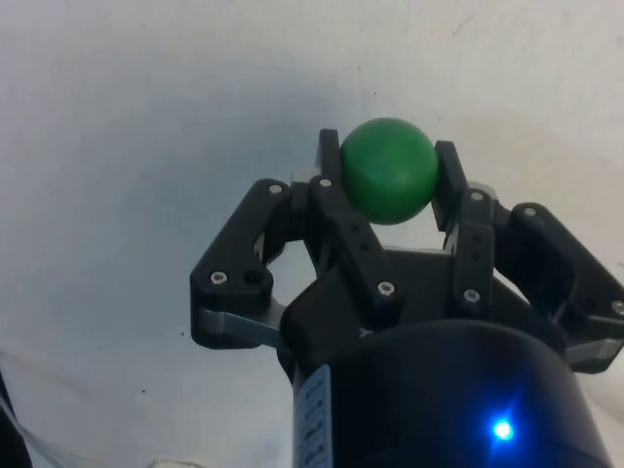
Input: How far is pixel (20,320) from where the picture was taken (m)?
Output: 0.462 m
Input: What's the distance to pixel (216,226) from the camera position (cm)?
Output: 39.4 cm
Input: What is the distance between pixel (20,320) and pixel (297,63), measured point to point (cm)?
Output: 30.3 cm
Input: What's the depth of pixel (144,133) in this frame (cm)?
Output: 35.2 cm
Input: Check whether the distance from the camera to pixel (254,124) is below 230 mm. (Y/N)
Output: N
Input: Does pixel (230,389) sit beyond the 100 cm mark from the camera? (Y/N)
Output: N
